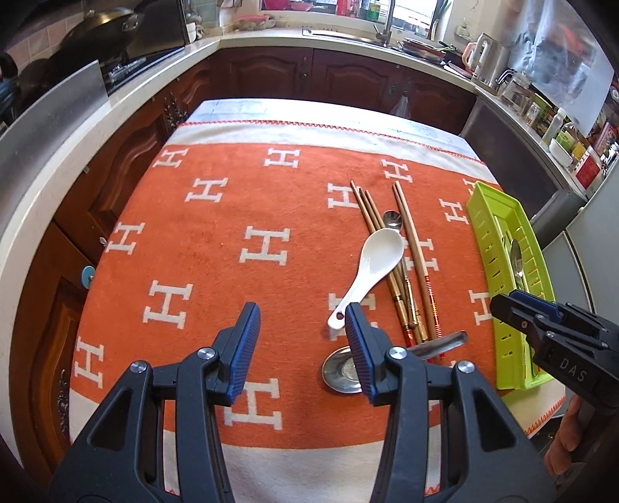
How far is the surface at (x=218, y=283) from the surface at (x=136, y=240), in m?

0.122 m.

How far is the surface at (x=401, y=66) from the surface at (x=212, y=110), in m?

0.753 m.

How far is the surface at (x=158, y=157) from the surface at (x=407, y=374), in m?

0.402 m.

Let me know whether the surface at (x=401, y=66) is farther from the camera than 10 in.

Yes.

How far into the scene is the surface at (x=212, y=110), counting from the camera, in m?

0.413 m.

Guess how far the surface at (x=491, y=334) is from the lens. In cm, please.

19.9 cm.

